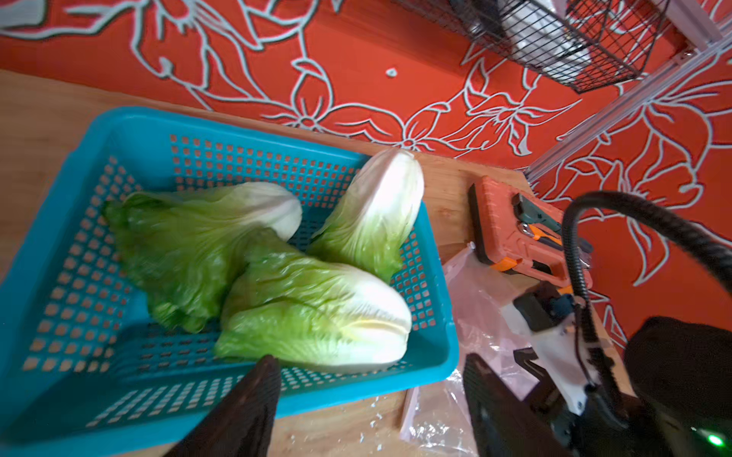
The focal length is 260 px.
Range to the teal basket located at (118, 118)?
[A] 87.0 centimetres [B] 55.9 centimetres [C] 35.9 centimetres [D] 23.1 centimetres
[D] 23.1 centimetres
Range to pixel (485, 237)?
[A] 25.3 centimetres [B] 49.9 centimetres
[B] 49.9 centimetres
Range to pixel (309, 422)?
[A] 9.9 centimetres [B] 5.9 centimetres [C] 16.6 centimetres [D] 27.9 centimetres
[D] 27.9 centimetres
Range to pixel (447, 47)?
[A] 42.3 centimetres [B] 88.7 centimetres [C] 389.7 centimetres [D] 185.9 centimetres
[A] 42.3 centimetres
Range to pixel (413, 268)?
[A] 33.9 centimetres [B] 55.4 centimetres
[A] 33.9 centimetres
